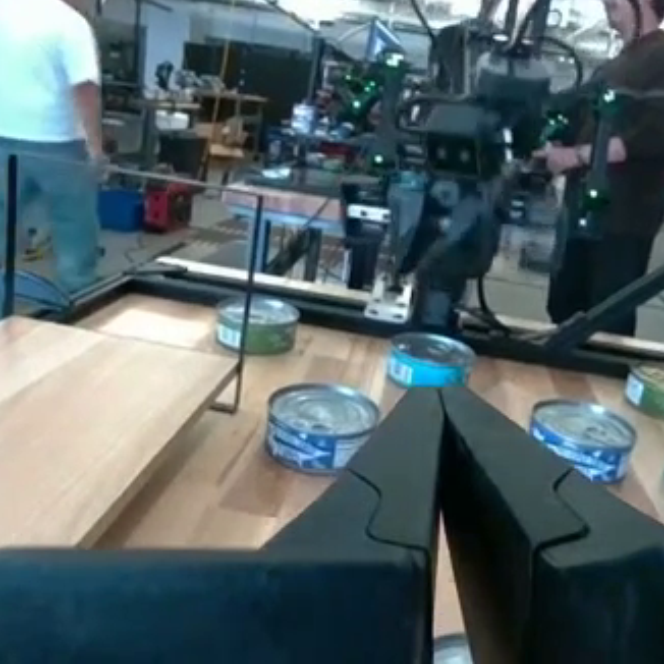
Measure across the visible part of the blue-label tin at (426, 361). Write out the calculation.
Real size ≈ 8.1 cm
Edges: (390, 361), (473, 361)
Apparent size = 473 - 390 = 83 px
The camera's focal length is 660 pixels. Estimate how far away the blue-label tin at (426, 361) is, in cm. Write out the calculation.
Distance from the camera = focal length × real size / apparent size = 660 × 8.1 / 83 = 64.4 cm
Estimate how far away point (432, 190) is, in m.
0.521
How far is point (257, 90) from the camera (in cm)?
408.4
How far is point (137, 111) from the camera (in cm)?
413.2
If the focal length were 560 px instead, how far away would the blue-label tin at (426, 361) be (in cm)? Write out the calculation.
Distance from the camera = focal length × real size / apparent size = 560 × 8.1 / 83 = 54.7 cm
